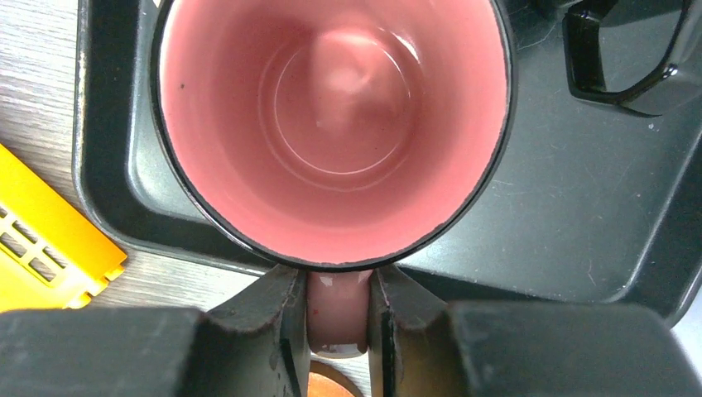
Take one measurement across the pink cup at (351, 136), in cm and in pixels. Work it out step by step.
Real size ≈ 8.1 cm
Edges: (162, 136), (506, 136)
Size in the image = 506 - 162 = 344 px
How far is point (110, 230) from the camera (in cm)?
19.1
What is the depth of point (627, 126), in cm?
19.8
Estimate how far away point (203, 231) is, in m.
0.209
